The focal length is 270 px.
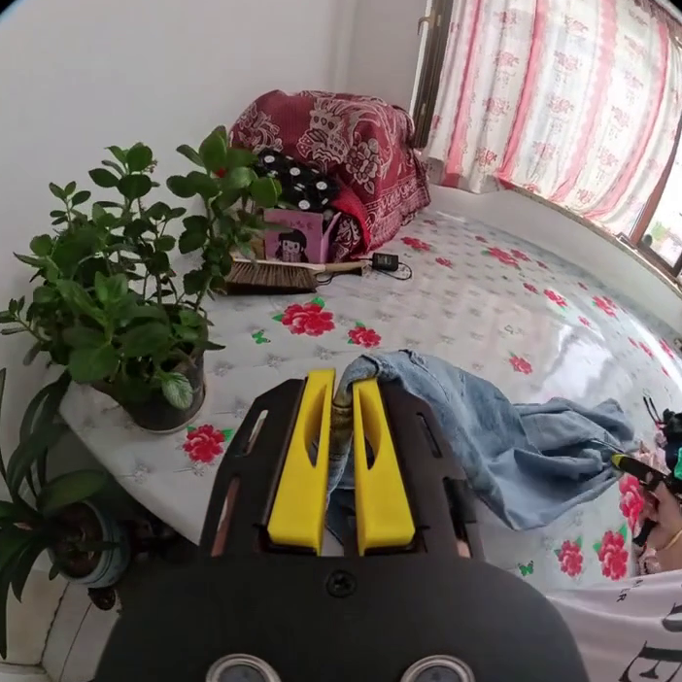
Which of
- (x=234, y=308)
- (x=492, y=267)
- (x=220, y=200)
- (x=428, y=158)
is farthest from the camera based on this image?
(x=428, y=158)

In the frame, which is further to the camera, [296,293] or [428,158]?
[428,158]

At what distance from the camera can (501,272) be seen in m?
1.505

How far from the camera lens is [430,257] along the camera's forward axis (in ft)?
4.845

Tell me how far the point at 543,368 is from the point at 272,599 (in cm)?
119.6

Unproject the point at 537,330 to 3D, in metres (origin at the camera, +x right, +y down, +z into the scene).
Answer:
(0.932, -0.070, 1.104)

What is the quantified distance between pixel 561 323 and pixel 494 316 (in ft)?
1.645

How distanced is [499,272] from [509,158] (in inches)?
42.38

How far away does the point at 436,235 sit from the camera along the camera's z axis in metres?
1.777

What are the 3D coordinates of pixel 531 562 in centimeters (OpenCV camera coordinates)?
(44.8, 50.1, 40.2)

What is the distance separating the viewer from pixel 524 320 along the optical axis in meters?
1.146

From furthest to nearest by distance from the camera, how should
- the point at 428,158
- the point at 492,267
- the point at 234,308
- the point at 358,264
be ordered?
the point at 428,158 → the point at 492,267 → the point at 358,264 → the point at 234,308

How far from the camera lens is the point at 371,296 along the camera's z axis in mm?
1093

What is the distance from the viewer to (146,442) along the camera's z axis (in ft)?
1.788

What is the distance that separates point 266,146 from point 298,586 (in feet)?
5.004

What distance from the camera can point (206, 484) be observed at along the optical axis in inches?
19.59

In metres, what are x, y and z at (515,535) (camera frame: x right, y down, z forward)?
(0.414, 0.448, 0.457)

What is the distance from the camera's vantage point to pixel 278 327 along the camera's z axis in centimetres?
89.8

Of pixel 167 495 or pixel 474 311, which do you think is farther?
pixel 474 311

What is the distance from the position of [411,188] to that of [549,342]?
4.812 ft

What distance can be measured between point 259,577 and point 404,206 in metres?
2.132

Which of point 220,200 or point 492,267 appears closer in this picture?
point 220,200

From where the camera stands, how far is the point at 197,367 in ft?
1.782
